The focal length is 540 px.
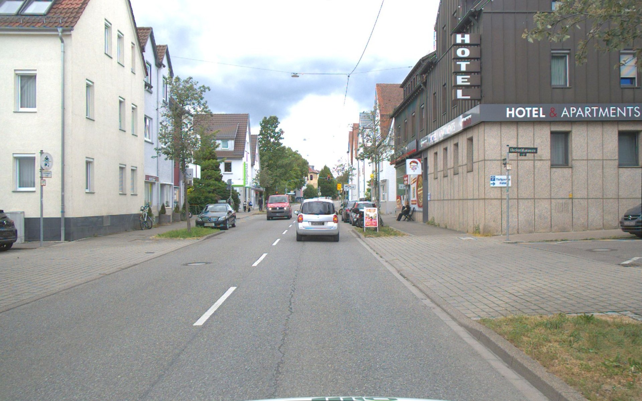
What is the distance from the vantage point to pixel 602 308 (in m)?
7.36

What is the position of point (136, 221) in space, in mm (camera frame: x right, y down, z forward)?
(-9681, 1153, 27576)

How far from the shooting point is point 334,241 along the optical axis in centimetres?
2104

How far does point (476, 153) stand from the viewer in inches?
854

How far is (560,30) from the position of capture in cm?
491

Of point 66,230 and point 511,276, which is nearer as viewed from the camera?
point 511,276

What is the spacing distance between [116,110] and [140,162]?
3975 mm

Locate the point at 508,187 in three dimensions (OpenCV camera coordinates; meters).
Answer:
(6.93, -0.36, 20.50)

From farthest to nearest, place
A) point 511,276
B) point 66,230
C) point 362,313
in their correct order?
point 66,230, point 511,276, point 362,313

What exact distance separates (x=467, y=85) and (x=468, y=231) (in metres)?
5.95

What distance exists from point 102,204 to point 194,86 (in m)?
6.61

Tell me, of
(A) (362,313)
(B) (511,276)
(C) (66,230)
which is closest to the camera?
(A) (362,313)

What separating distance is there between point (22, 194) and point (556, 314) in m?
19.6

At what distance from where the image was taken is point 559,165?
20.9 metres

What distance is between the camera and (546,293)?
867 centimetres

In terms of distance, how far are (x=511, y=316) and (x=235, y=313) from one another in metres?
3.71

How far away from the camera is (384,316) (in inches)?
292

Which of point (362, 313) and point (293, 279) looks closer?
point (362, 313)

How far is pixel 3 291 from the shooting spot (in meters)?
9.83

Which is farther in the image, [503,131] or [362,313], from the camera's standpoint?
[503,131]

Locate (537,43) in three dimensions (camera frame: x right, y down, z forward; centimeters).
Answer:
(198, -137, 506)

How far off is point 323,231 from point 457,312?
12.4m

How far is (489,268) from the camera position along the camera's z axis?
38.9 feet
